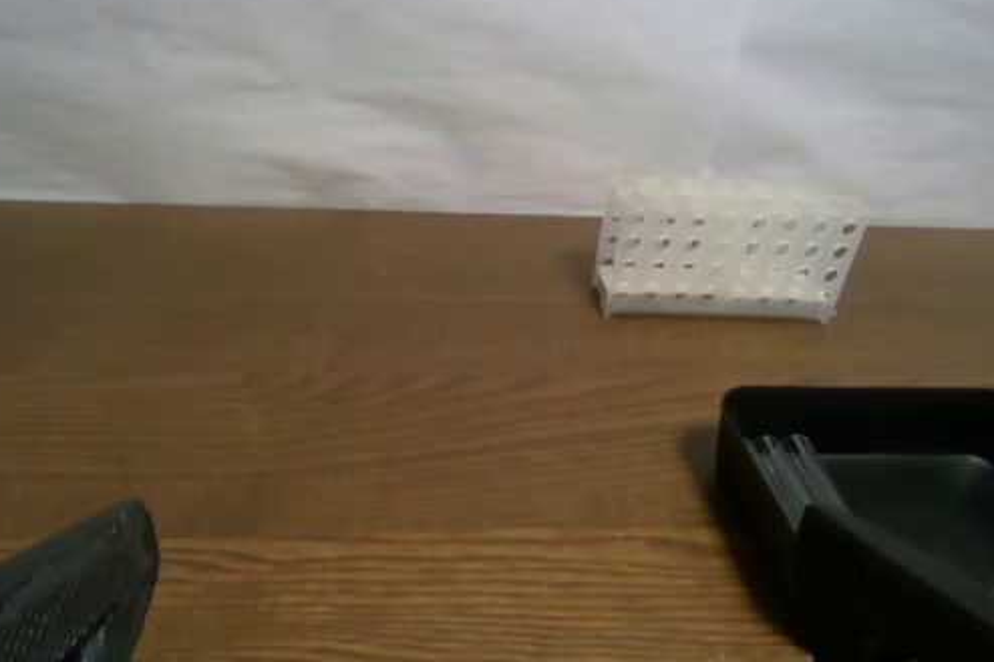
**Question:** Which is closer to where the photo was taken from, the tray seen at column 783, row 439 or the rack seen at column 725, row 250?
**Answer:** The tray, it seems.

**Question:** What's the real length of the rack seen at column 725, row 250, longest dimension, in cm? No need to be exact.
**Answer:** I'd put the rack seen at column 725, row 250 at 19 centimeters.

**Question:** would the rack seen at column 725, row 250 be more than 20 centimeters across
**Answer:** No

